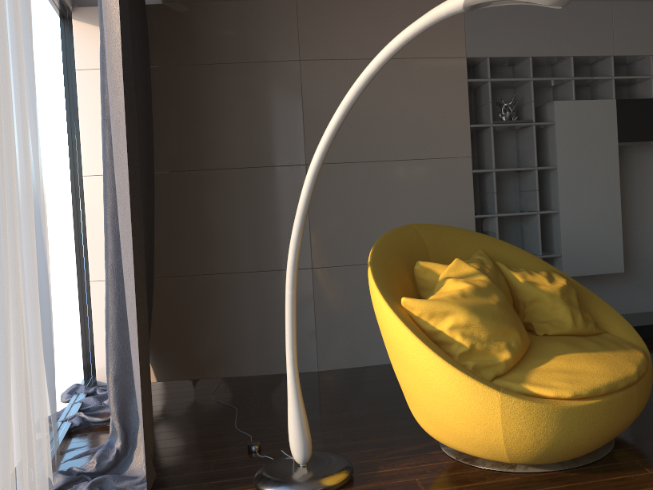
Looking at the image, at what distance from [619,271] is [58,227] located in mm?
3746

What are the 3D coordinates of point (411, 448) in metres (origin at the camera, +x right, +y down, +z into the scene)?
(0.39, 0.92, 3.21)

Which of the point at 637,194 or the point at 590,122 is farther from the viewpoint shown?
the point at 637,194

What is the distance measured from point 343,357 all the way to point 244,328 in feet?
2.27

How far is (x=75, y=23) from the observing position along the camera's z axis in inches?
188

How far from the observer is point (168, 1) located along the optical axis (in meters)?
4.68

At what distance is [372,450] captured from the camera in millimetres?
3239

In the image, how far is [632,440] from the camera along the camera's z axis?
3.05 metres

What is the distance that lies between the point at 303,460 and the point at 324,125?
2453 millimetres

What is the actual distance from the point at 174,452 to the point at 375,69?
208 cm

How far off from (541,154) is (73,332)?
3418 mm

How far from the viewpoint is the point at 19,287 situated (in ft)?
8.45

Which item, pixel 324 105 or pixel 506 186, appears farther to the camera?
pixel 506 186

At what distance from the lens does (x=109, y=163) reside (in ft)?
10.4

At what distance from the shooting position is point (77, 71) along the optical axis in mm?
4801

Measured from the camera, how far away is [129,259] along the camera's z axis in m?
2.85

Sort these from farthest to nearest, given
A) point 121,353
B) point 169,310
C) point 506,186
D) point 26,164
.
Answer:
point 506,186 > point 169,310 > point 121,353 > point 26,164

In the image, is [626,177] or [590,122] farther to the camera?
[626,177]

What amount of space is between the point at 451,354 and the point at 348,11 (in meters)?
2.82

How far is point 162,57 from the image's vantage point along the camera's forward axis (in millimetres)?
4756

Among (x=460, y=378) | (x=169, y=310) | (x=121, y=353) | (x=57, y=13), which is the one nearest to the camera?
(x=460, y=378)

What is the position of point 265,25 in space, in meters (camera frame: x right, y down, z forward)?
(-0.40, -1.45, 4.69)

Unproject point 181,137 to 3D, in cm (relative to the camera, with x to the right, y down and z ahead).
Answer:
(-95, -71, 478)
